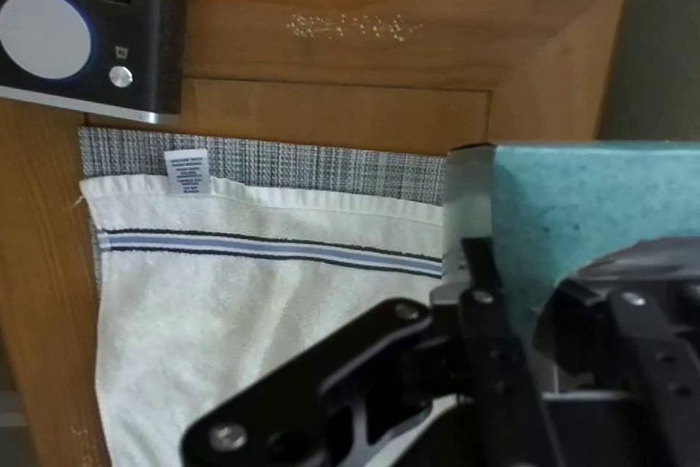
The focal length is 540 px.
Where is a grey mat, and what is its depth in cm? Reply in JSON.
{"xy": [306, 165], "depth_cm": 35.9}
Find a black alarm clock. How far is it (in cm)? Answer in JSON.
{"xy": [56, 32], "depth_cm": 24.6}
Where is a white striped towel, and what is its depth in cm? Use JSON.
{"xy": [248, 306], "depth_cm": 39.2}
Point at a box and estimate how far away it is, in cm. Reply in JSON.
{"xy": [687, 194], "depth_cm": 14.0}
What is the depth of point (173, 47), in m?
0.283
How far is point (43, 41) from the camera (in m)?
0.247
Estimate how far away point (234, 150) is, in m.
0.349
